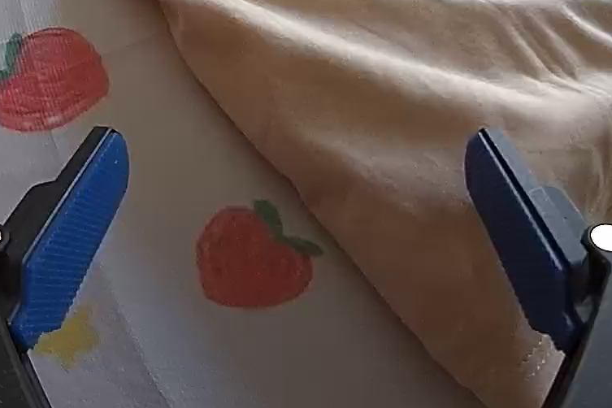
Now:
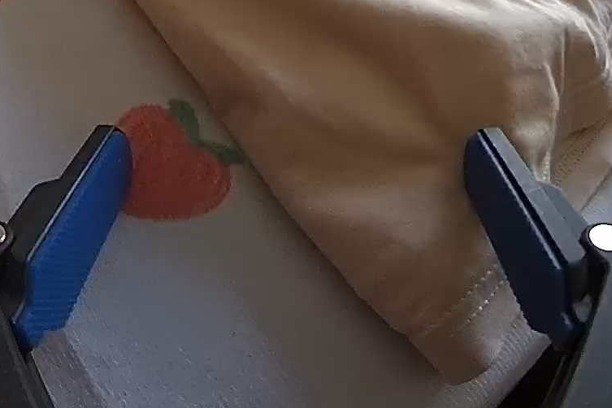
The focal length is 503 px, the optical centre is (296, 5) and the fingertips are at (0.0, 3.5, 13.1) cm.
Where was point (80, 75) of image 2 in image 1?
[172, 182]
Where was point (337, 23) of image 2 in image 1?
[413, 118]
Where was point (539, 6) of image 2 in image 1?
[590, 90]
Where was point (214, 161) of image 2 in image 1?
[296, 254]
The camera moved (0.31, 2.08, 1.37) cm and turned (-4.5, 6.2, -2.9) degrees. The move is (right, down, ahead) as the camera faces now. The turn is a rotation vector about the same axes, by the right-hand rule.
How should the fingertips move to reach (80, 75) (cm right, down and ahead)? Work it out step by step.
Match in image 1: (172, 182)
Lens distortion: too large to triangulate
Depth by eye ≈ 12.7 cm
Right of the camera ≈ -5.9 cm
Down from the camera ≈ 1.9 cm
From the fingertips = (right, down, depth) - fingertips = (-5.9, 1.9, 12.7) - (0.0, 3.5, 13.1) = (-5.9, -1.6, -0.4) cm
Would closing now pinch that exact spot? no
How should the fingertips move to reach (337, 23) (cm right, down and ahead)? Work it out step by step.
Match in image 1: (413, 118)
Lens distortion: too large to triangulate
Depth by eye ≈ 12.5 cm
Right of the camera = (x - centre x) * depth / focal length = (337 - 296) * 12.5 / 503 = 1.0 cm
Down from the camera = (y - centre y) * depth / focal length = (23 - 5) * 12.5 / 503 = 0.4 cm
From the fingertips = (right, down, depth) - fingertips = (1.0, 0.4, 12.5) - (0.0, 3.5, 13.1) = (1.0, -3.1, -0.6) cm
Would closing now pinch that exact spot? no
